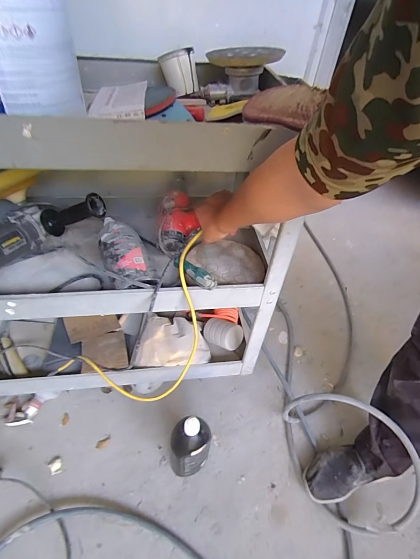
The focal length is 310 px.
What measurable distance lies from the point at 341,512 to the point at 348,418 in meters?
0.236

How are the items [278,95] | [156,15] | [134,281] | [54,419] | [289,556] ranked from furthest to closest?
[54,419]
[156,15]
[289,556]
[134,281]
[278,95]

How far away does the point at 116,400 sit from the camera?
88.1 centimetres

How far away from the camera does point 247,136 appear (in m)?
0.414

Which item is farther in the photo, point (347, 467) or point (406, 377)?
point (347, 467)

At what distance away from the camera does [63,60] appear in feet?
1.373

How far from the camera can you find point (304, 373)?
0.980 m

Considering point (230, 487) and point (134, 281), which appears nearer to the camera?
point (134, 281)

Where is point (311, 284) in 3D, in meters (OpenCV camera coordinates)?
(0.409, 0.020, 1.254)

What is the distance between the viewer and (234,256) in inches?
28.60

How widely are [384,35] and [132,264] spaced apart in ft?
1.719

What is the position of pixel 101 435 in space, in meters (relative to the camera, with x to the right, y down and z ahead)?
(-0.287, 0.414, 0.824)

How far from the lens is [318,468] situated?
0.752 meters

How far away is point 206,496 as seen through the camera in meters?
0.734

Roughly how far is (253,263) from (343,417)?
0.544 metres

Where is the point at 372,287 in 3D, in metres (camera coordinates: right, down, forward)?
(0.644, 0.030, 1.238)

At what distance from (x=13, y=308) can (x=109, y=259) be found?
7.62 inches

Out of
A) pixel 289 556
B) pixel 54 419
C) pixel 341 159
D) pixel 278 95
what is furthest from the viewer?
pixel 54 419

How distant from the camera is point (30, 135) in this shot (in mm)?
381

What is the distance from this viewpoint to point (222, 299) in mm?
634

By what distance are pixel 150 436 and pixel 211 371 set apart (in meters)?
0.237

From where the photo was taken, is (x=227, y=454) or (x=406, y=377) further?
(x=227, y=454)

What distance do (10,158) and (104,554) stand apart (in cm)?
77.8
